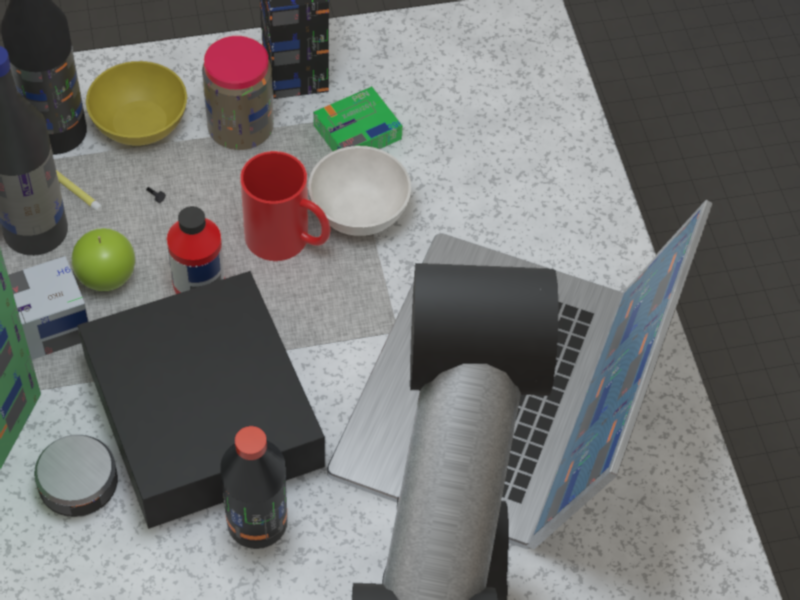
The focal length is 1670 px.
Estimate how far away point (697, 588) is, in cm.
174.6
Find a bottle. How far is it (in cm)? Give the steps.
Pixel: (194, 250)
Opposite edges: (168, 251), (221, 245)
Size in the image = √((221 - 168)² + (251 - 245)²) = 53 px
Actual size ≈ 6.0 cm
Depth = focal length · actual size / size in the image = 1670 · 6.0 / 53 = 189.1 cm
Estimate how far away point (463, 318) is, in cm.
123.3
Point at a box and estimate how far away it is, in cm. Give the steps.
Pixel: (358, 122)
Opposite edges: (324, 140), (390, 111)
Size in the image = √((390 - 324)² + (140 - 111)²) = 72 px
Actual size ≈ 8.9 cm
Depth = focal length · actual size / size in the image = 1670 · 8.9 / 72 = 206.4 cm
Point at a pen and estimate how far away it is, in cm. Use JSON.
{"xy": [79, 192], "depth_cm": 199.5}
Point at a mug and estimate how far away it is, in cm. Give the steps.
Pixel: (282, 219)
Opposite edges: (254, 156), (296, 254)
Size in the image = √((296 - 254)² + (254 - 156)²) = 107 px
Actual size ≈ 12.9 cm
Depth = focal length · actual size / size in the image = 1670 · 12.9 / 107 = 201.3 cm
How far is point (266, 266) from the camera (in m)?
1.955
